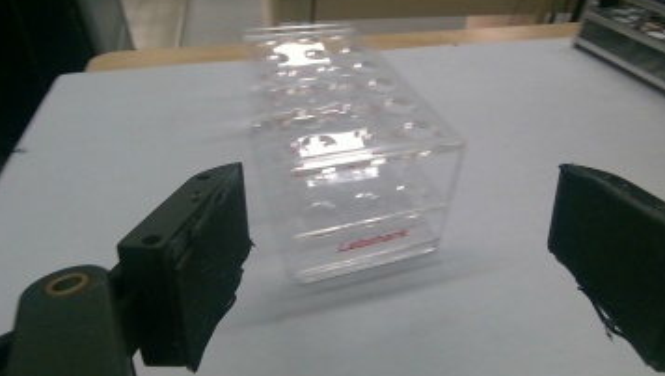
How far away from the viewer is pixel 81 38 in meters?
1.229

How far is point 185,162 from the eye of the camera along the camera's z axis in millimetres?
282

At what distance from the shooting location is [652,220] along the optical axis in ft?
0.224

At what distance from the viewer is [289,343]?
7.15 inches

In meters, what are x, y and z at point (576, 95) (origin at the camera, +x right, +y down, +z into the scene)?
(0.234, -0.088, 0.370)

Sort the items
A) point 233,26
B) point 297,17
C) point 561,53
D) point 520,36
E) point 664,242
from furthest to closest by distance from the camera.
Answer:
point 233,26
point 297,17
point 520,36
point 561,53
point 664,242

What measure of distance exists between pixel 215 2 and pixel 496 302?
3.037 metres

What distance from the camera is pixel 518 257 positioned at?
8.64 inches

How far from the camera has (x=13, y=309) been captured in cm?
19.4

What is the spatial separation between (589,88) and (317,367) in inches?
14.87

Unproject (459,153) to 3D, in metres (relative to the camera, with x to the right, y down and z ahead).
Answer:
(0.057, -0.016, 0.179)

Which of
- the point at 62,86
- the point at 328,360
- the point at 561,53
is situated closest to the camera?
the point at 328,360

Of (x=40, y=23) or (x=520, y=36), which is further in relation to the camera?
(x=40, y=23)

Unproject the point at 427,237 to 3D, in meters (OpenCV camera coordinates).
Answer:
(0.051, 0.026, 0.213)

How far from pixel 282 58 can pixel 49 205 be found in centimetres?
16.3

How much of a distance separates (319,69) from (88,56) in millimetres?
1309

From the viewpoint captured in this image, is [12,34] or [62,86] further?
[12,34]

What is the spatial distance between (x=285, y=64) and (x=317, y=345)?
15.8 centimetres

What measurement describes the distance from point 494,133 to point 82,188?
0.294 m

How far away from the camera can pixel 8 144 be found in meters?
1.209

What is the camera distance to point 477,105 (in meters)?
0.352

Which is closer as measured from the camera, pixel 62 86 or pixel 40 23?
pixel 62 86

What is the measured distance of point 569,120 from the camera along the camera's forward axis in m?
0.336
